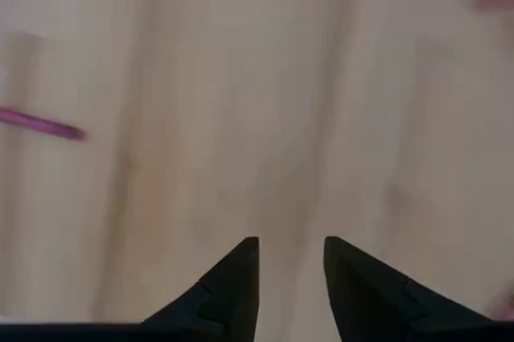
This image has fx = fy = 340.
For the fingertips to be even with the pink crayon at <3, 115>, the arm must advance 5.6 inches.
The horizontal offset in the image from the tool tip to the pink crayon at <3, 115> is 7.6 inches left.
The vertical component of the pink crayon at <3, 115>'s offset from the gripper axis, in the wrist image, is 1.0 inches up.
